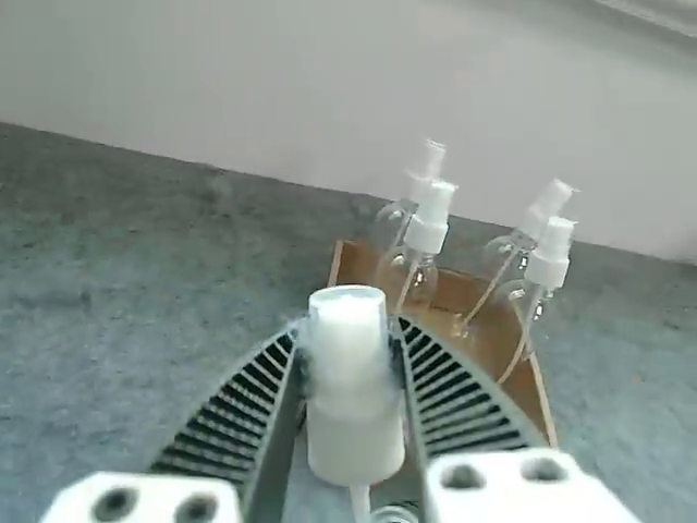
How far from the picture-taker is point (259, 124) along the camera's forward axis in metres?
0.471

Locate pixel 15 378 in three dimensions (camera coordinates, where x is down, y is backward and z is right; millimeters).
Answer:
(66, -275, -185)

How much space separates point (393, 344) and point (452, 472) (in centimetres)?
4.9

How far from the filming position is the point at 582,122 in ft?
1.637

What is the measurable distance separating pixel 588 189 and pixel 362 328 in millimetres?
514

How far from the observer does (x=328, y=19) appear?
42.0 centimetres

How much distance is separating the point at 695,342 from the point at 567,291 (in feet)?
0.439

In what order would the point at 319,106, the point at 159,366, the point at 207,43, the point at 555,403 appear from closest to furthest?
the point at 159,366 < the point at 555,403 < the point at 207,43 < the point at 319,106

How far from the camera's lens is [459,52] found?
44.6 centimetres

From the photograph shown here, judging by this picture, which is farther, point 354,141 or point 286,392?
point 354,141

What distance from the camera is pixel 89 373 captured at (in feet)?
0.951

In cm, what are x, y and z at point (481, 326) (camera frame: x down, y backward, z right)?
(5.4, -40.8, 11.1)

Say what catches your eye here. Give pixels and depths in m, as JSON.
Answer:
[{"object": "box", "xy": [513, 366], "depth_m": 0.340}]

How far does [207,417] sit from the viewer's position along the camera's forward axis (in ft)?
0.304

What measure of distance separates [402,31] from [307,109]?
0.357 ft

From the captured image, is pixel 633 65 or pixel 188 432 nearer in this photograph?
pixel 188 432

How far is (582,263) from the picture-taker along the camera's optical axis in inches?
21.57

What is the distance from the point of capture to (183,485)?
7.3 centimetres
